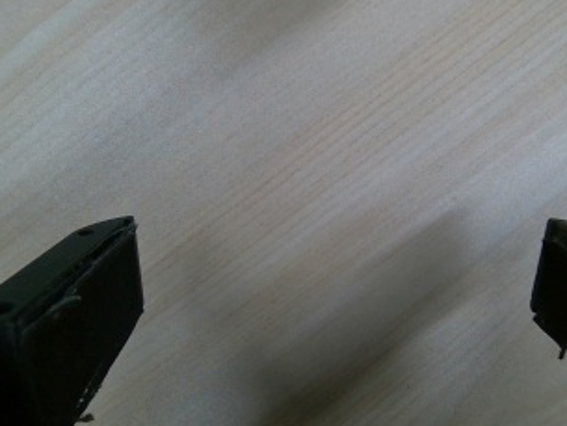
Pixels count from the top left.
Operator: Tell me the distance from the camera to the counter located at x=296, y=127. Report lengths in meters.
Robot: 0.114 m.
